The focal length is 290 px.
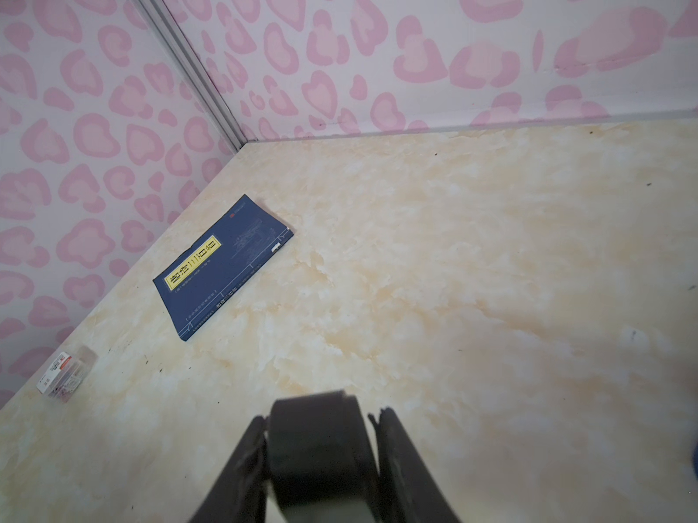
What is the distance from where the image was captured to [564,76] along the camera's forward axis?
33.6 centimetres

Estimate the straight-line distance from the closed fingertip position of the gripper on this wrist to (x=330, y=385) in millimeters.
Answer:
163

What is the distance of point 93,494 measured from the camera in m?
0.260

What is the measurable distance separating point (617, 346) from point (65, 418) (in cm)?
55.8

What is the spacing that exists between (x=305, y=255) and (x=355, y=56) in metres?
0.283

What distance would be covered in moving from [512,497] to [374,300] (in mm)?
157

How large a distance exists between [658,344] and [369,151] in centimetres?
34.9

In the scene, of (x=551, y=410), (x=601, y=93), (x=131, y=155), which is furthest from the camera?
(x=131, y=155)

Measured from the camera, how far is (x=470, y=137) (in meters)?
0.377

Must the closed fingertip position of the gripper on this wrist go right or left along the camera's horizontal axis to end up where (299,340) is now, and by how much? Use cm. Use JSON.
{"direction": "left", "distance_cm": 4.0}

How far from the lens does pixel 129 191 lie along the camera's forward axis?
0.549 metres

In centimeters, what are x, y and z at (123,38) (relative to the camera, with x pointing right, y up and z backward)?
(-41.3, 38.3, -49.6)

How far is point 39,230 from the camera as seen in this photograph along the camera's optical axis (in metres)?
0.453

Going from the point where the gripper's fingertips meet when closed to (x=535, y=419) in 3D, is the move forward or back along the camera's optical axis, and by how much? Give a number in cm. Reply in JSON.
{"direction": "forward", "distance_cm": 10.0}

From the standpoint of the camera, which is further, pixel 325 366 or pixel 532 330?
pixel 325 366

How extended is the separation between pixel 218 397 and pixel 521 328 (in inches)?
10.68

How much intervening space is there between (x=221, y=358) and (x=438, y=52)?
42.4 cm

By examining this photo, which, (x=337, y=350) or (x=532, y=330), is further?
(x=337, y=350)

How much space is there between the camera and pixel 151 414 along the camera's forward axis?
293mm

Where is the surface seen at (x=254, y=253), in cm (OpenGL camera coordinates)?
(-12.7, 0.9, -37.7)

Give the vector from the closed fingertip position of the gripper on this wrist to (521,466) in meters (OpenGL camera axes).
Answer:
(0.110, -0.062, -0.089)

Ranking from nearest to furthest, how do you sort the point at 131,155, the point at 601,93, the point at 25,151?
the point at 601,93 → the point at 25,151 → the point at 131,155

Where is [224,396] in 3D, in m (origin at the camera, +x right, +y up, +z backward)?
(-0.123, -0.125, -0.276)

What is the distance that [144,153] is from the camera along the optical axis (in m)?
0.557

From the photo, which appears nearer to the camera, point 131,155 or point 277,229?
point 277,229

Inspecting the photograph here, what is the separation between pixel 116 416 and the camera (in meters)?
0.308

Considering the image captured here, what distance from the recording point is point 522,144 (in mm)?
338
